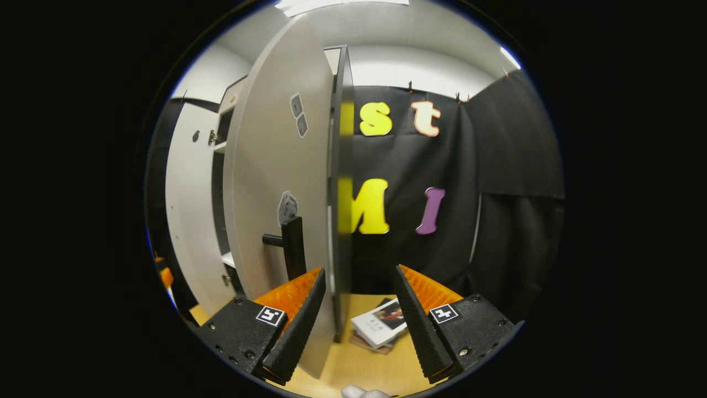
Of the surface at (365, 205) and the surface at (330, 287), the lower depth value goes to the surface at (330, 287).
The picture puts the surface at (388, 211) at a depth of 81.6 cm.
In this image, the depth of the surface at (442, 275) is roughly 82.6 cm.
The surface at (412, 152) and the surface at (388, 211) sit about 36.9 cm from each other.
